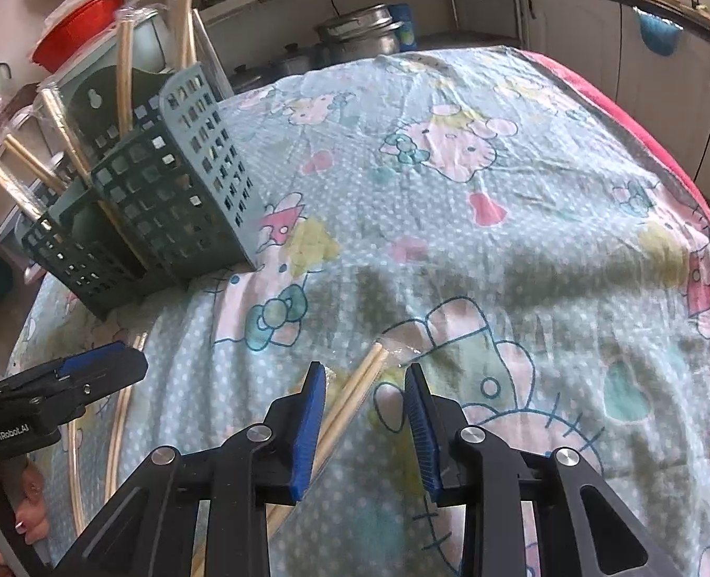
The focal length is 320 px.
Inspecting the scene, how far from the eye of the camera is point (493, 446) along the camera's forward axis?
6.9cm

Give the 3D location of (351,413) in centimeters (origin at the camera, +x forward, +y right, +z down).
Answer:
(12.4, -0.1, 5.1)

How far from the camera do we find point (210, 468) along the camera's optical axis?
63 millimetres

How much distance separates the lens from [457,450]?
0.232 ft

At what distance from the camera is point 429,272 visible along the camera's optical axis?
0.15m

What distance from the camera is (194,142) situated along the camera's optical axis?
140mm

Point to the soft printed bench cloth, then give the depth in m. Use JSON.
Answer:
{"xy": [473, 202], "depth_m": 0.177}

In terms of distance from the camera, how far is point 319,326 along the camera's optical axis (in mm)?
155

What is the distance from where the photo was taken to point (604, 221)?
13.9 cm

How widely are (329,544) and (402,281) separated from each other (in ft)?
0.39

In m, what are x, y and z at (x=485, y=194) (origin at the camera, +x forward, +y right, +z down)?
(0.179, 0.079, -0.058)

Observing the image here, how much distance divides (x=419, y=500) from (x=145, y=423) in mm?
151

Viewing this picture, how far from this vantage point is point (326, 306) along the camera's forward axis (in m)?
0.16

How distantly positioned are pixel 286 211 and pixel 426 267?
0.378 feet

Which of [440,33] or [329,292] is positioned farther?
[440,33]

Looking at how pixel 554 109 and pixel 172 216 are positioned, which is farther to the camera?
pixel 554 109

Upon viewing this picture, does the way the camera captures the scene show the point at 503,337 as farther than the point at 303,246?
No

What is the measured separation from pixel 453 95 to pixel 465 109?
43mm
